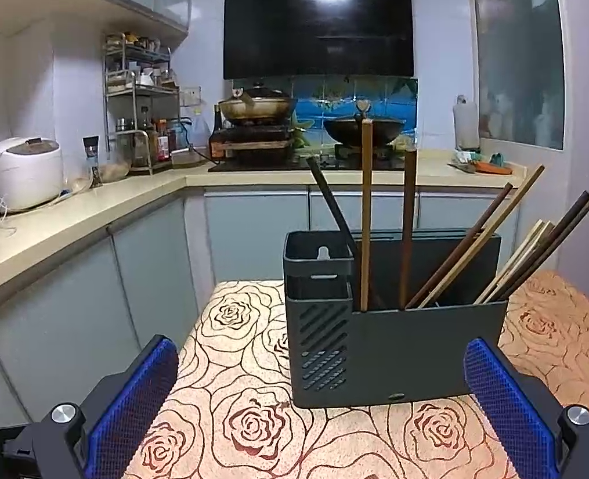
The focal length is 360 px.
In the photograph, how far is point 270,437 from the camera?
0.297 m

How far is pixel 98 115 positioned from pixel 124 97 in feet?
0.465

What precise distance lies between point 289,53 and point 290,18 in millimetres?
167

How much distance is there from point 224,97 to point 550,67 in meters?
1.405

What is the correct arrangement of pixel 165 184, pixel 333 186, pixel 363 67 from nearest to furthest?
pixel 165 184 < pixel 333 186 < pixel 363 67

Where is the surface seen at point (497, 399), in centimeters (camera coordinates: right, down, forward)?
(5.7, 4.6, 8.2)

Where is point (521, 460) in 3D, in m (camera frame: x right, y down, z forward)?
(0.055, 0.055, 0.063)

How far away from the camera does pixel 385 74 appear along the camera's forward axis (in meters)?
1.397

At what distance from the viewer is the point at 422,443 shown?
0.894ft

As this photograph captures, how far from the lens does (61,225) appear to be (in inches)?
25.50

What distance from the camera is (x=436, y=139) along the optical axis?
5.154ft

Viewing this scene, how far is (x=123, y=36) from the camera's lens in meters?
1.136

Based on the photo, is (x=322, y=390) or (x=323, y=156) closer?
(x=322, y=390)

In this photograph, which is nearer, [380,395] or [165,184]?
[380,395]

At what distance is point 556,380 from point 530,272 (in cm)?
16.6

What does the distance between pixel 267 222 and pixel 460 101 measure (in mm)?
1059

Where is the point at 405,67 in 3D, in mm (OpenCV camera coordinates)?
(473, -751, 1379)

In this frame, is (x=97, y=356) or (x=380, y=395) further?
(x=97, y=356)

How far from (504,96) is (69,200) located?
63.14 inches

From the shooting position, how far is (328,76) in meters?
1.538

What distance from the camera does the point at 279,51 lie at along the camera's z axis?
4.652ft

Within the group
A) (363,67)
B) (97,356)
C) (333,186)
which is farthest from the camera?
(363,67)

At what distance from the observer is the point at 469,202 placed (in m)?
1.100
